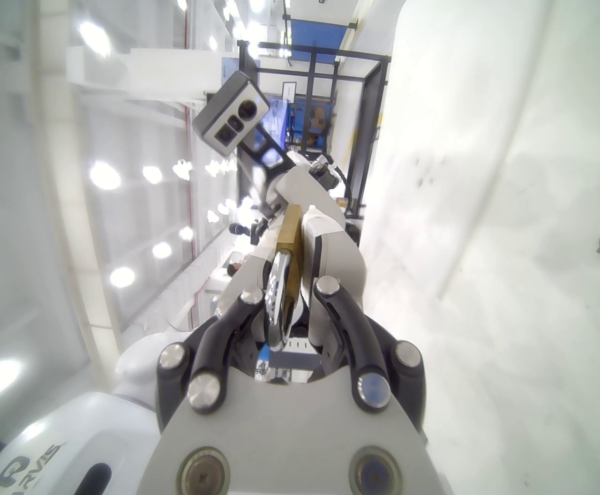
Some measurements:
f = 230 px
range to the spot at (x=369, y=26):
2.57m
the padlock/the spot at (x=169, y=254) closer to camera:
the padlock
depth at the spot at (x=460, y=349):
0.21m
